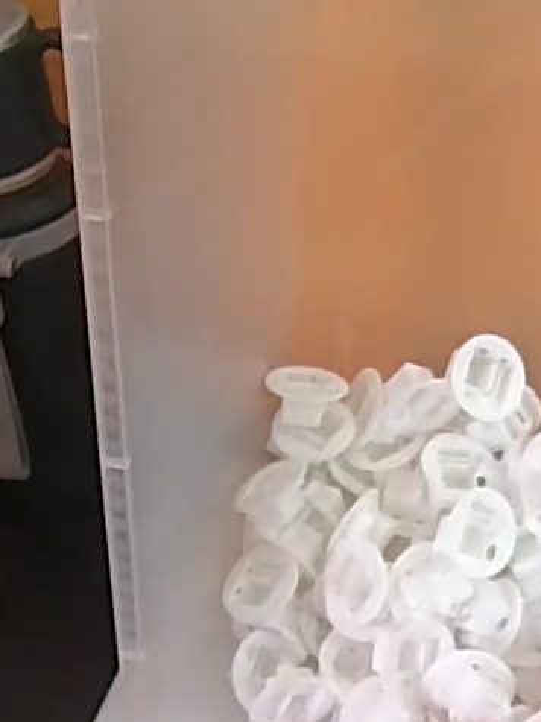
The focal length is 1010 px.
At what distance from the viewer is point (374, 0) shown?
36.8 centimetres

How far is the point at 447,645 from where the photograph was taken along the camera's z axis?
0.37 meters

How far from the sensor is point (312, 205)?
1.343 ft

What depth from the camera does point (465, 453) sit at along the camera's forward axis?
40.7 cm

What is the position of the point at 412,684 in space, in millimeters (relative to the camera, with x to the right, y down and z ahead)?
(53, 120, 366)

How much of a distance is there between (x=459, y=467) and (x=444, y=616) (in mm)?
64

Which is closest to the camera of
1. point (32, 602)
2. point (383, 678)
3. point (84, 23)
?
point (84, 23)

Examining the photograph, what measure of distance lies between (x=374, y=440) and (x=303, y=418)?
3.1 centimetres

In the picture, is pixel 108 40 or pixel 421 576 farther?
pixel 421 576

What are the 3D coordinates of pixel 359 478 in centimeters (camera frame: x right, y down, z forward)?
(3.7, 4.9, 42.0)

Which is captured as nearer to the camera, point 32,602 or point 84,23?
point 84,23

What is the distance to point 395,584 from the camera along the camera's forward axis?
37.1cm

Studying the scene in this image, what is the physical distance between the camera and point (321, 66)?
382 mm

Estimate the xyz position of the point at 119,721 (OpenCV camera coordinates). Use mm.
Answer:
(-59, 141, 382)

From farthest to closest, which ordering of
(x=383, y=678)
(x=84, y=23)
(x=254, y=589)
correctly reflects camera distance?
(x=254, y=589) > (x=383, y=678) > (x=84, y=23)

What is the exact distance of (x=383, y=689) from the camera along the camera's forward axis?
359 mm

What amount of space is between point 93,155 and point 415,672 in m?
0.22

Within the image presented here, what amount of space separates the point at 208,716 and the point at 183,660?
0.085 feet

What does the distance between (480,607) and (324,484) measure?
0.08 m

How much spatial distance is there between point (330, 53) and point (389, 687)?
0.759 feet

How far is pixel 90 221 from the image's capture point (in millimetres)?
271

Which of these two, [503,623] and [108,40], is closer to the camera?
[108,40]

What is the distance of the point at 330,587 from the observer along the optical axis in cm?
38.7
